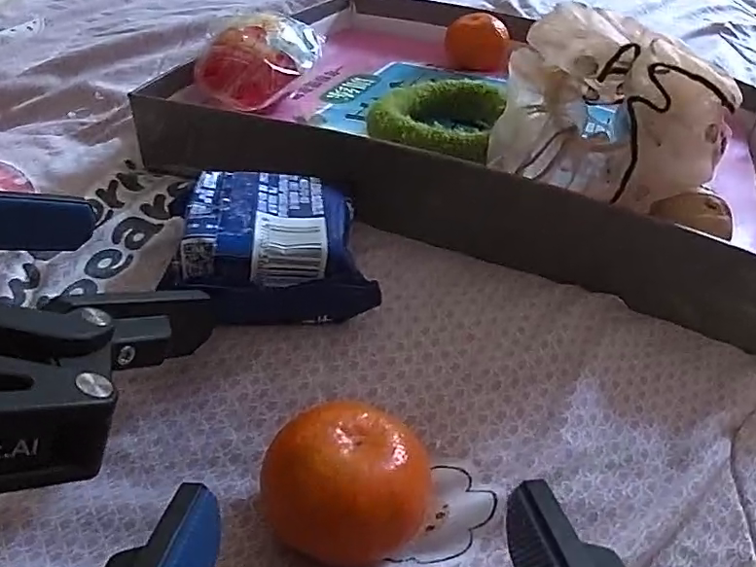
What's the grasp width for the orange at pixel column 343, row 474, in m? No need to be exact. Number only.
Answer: 0.04
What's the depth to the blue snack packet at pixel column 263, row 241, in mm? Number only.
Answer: 171
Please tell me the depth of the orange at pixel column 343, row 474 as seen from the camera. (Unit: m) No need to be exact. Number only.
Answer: 0.12
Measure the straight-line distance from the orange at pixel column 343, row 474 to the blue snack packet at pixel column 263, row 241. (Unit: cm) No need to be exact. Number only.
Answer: 8
